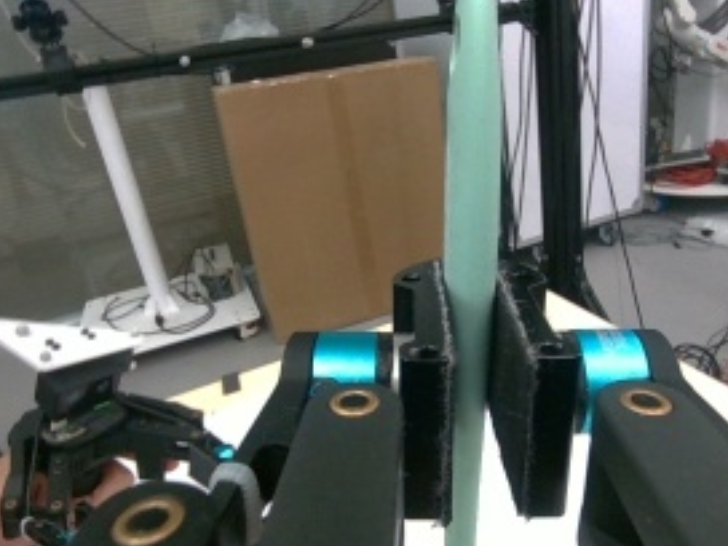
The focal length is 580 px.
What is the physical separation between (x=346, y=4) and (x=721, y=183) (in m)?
1.87

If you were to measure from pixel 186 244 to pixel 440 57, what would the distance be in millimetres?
1331

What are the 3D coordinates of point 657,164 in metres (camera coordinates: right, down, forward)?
(1.442, -0.533, 2.770)

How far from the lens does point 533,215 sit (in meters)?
1.66

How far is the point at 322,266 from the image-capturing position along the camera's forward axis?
2099mm

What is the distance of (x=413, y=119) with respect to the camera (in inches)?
79.42

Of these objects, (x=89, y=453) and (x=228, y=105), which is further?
(x=228, y=105)

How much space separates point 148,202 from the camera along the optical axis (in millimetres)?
2499

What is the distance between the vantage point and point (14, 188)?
2364 millimetres

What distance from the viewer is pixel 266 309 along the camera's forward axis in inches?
86.56

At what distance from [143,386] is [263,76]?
44.40 inches

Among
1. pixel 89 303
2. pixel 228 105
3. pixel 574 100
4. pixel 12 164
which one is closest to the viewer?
pixel 574 100

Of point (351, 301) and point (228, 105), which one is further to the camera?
point (351, 301)

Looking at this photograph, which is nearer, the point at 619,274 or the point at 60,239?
the point at 619,274

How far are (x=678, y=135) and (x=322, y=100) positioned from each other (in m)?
1.99

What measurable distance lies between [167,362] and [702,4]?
2639mm

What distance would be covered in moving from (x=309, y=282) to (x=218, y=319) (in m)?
0.37

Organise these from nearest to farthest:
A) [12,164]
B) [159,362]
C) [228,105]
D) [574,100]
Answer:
[574,100] < [228,105] < [159,362] < [12,164]

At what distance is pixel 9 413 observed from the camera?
204.4 centimetres

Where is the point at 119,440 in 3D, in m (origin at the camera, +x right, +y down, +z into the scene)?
(-0.158, 0.108, 0.382)

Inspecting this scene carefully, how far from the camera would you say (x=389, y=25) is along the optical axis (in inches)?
50.34

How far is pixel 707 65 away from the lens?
2.55 meters

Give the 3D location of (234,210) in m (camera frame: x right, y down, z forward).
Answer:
(-0.567, -0.276, 2.616)
